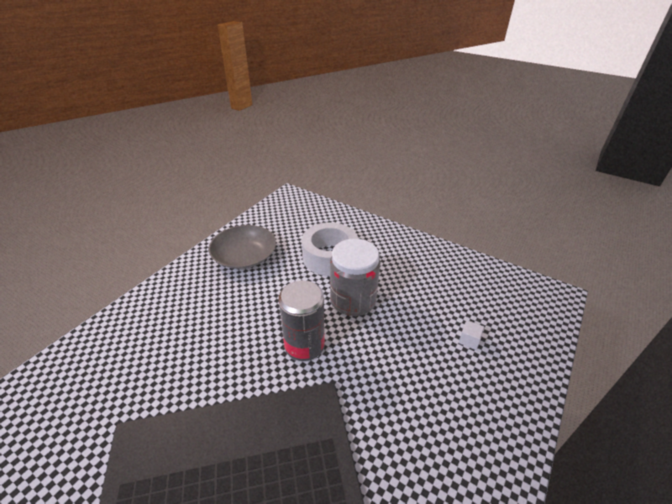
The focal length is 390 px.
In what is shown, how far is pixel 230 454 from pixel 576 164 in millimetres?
2677

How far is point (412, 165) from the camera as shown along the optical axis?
2.418 m

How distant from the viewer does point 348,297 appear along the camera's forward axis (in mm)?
663

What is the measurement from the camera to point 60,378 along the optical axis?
598mm

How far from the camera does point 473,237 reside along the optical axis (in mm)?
1875

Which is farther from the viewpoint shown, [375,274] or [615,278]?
[615,278]

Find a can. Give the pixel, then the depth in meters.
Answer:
[302, 320], 0.557 meters

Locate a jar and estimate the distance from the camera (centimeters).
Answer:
[354,276], 63.3 centimeters

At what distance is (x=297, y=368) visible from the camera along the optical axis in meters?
0.616

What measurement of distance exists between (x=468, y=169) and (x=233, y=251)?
1.938 meters

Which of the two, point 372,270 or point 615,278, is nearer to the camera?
point 372,270

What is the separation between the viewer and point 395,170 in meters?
2.367

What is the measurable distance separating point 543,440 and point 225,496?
419 mm

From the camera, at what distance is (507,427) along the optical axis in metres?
0.546

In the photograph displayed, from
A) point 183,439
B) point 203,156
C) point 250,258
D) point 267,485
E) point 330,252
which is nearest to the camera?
point 267,485

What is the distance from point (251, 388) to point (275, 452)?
0.110 meters

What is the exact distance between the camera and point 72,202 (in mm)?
2066

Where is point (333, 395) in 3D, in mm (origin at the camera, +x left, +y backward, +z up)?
(3, -568, -207)

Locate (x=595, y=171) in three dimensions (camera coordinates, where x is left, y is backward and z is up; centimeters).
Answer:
(-157.9, -238.5, 48.7)

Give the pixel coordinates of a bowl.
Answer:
[242,246]
